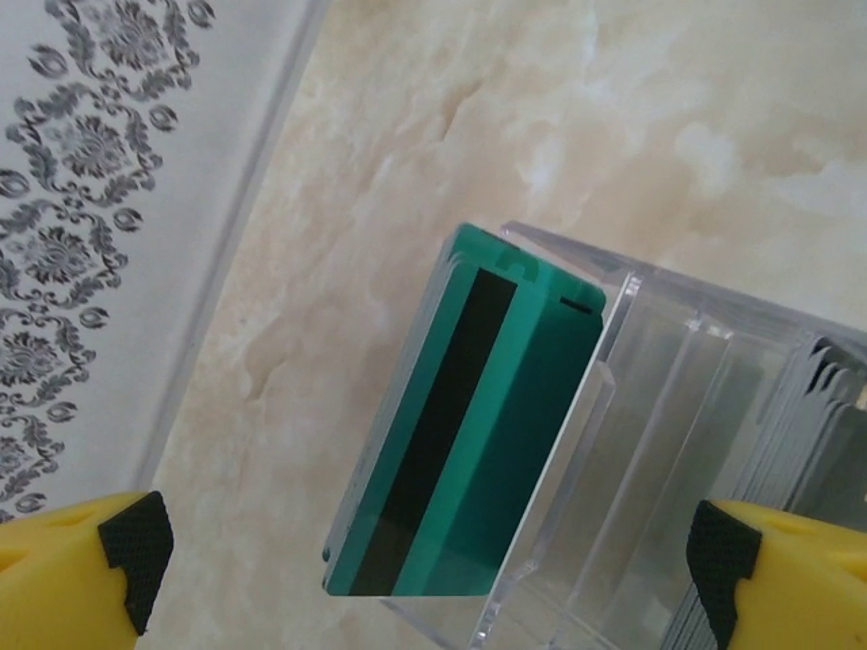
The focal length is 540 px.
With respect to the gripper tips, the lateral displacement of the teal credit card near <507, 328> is 18mm to the right.
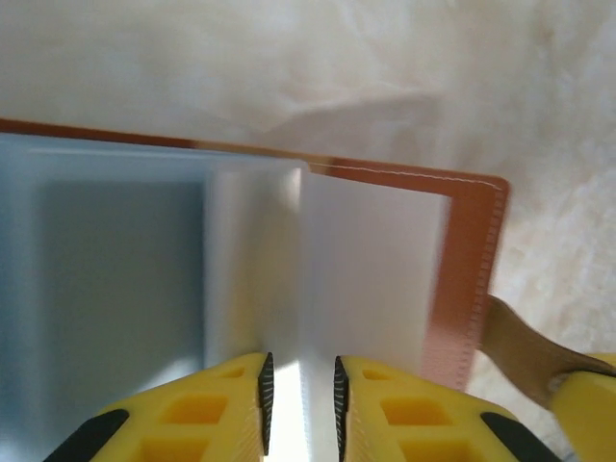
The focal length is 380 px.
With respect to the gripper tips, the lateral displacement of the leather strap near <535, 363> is 69mm to the right.
